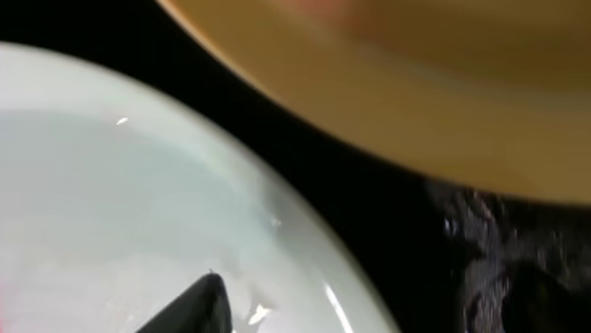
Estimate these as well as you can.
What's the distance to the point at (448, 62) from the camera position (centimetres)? 9.8 centimetres
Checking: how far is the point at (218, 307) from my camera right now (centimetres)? 9.6 centimetres
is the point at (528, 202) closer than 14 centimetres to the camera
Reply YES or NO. YES
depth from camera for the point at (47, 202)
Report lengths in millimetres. 125 millimetres
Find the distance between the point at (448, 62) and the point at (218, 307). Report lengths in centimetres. 6.2 centimetres
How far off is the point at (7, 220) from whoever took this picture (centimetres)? 13.0 centimetres
